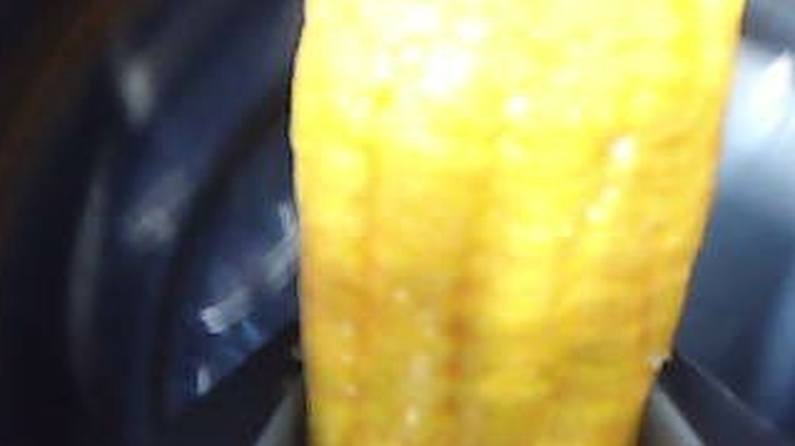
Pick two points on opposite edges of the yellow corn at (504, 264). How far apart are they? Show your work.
True size ~ 3.6 cm
Edges: (301, 233), (685, 292)
Apparent size = sqrt((685 - 301)**2 + (292 - 233)**2) = 389 px
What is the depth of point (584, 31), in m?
0.09
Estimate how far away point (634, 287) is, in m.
0.10
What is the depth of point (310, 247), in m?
0.10
